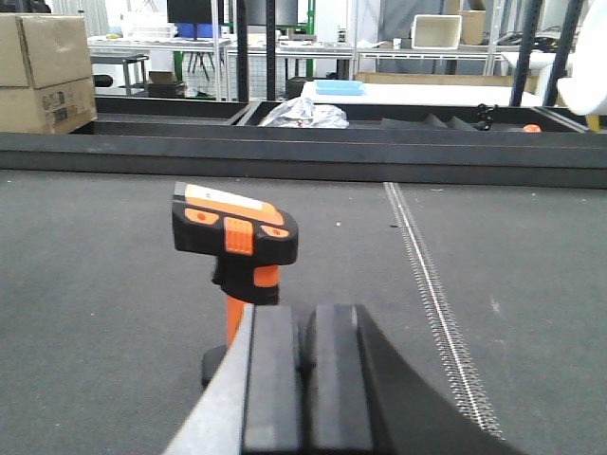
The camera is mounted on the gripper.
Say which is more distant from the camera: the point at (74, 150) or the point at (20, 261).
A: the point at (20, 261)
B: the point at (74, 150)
B: the point at (74, 150)
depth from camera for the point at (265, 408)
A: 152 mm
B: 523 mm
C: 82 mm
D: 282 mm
C: 82 mm
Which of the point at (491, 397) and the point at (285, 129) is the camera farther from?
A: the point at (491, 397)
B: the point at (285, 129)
B: the point at (285, 129)
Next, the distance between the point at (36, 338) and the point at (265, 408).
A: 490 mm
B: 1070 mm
A: 490 mm
